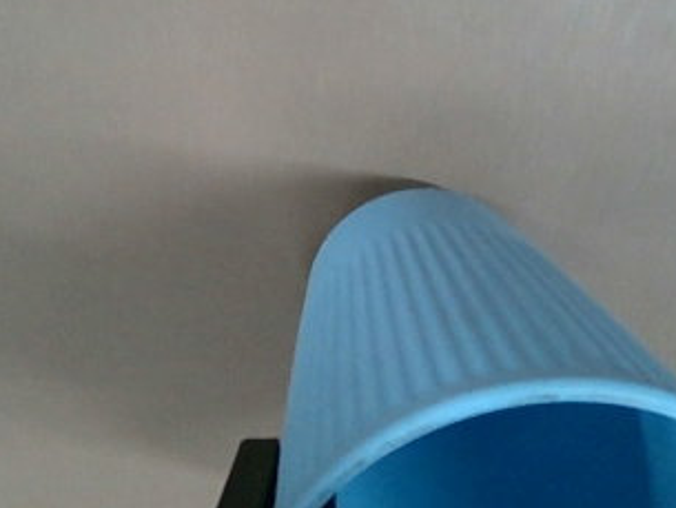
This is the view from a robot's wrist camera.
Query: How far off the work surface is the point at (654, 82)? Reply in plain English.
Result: Relative to the work surface, the height of the point at (654, 82) is 0.0 centimetres.
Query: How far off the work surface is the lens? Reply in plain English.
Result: The camera is 20.6 centimetres above the work surface.
